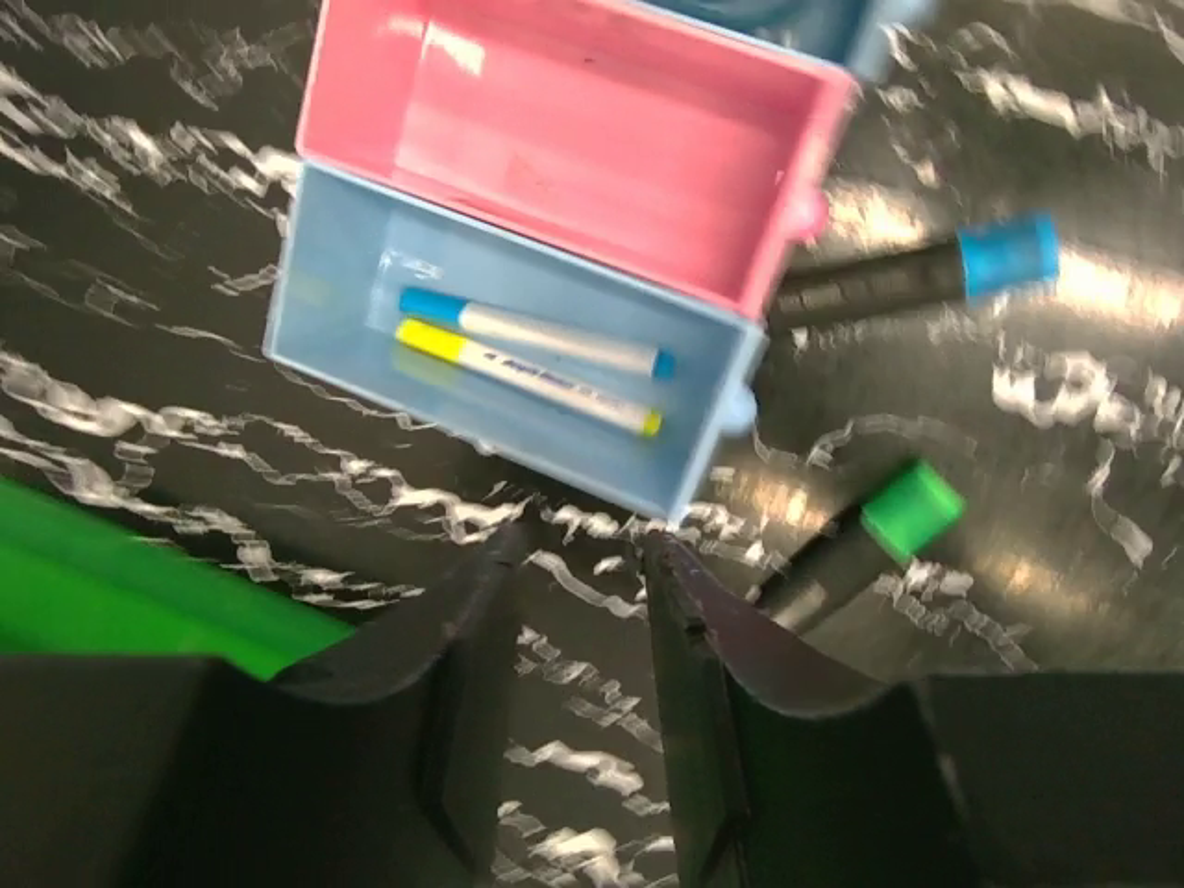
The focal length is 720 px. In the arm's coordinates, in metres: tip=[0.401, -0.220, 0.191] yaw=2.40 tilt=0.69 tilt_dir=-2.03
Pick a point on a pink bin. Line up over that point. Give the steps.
Pink bin: at (555, 128)
Where the gripper would land: (678, 417)
Gap right in the picture ≈ -0.052 m
Gap up in the picture ≈ 0.118 m
Picture right, in the arm's axes = (cos(yaw), sin(yaw)) = (cos(2.40), sin(2.40)) = (-0.737, 0.675)
Picture up, in the arm's axes = (-sin(yaw), cos(yaw)) = (-0.675, -0.737)
Move = gap right × picture right + gap up × picture up = -0.052 × (-0.737, 0.675) + 0.118 × (-0.675, -0.737) = (-0.041, -0.122) m
Goal = tip + move = (0.401, -0.220) + (-0.041, -0.122) = (0.360, -0.342) m
Distance to move = √((-0.041)² + (-0.122)²) = 0.129 m
Already lined up (within 0.02 m)? 0.129 ≥ 0.02, so no
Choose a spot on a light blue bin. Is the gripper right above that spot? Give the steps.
Light blue bin: at (370, 315)
Where the gripper would land: (678, 417)
Gap right in the picture ≈ -0.141 m
Gap up in the picture ≈ 0.042 m
Picture right, in the arm's axes = (cos(yaw), sin(yaw)) = (cos(2.40), sin(2.40)) = (-0.737, 0.675)
Picture up, in the arm's axes = (-sin(yaw), cos(yaw)) = (-0.675, -0.737)
Move = gap right × picture right + gap up × picture up = -0.141 × (-0.737, 0.675) + 0.042 × (-0.675, -0.737) = (0.076, -0.126) m
Goal = tip + move = (0.401, -0.220) + (0.076, -0.126) = (0.477, -0.346) m
Distance to move = √(0.076² + (-0.126)²) = 0.147 m
Lined up (within 0.02 m)? 0.147 ≥ 0.02, so no
